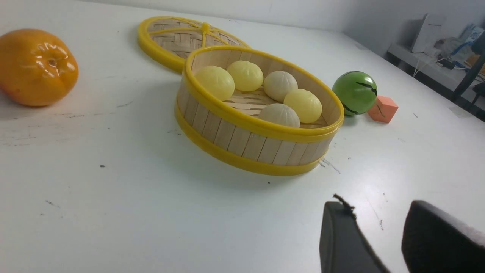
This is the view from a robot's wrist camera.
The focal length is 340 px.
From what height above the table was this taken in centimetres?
~24.4 cm
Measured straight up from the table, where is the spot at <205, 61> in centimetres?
~4.9 cm
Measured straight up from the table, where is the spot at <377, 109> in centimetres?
~2.4 cm
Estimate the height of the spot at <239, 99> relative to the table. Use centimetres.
~3.0 cm
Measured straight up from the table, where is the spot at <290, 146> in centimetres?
~4.4 cm
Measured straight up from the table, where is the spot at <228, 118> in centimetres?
~5.5 cm
